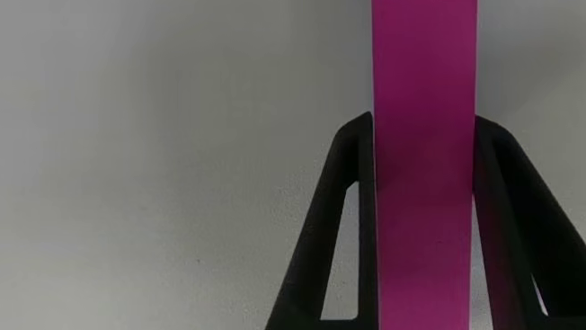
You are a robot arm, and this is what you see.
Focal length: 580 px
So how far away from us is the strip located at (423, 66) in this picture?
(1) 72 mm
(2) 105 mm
(2) 105 mm
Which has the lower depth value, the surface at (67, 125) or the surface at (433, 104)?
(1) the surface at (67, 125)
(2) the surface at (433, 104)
(2) the surface at (433, 104)
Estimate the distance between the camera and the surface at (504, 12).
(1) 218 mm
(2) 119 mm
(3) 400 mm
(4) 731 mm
(2) 119 mm
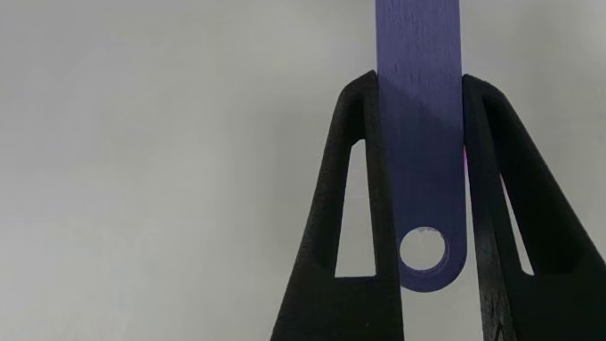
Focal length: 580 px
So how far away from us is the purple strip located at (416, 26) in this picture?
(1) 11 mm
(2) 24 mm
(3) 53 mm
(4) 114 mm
(4) 114 mm
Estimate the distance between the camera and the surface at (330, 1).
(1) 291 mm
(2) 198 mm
(2) 198 mm
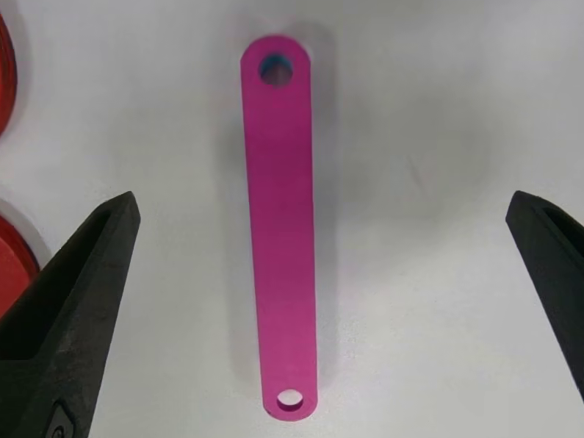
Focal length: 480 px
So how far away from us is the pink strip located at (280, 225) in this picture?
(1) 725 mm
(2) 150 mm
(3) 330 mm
(2) 150 mm
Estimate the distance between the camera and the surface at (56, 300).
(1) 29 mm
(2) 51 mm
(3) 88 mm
(3) 88 mm
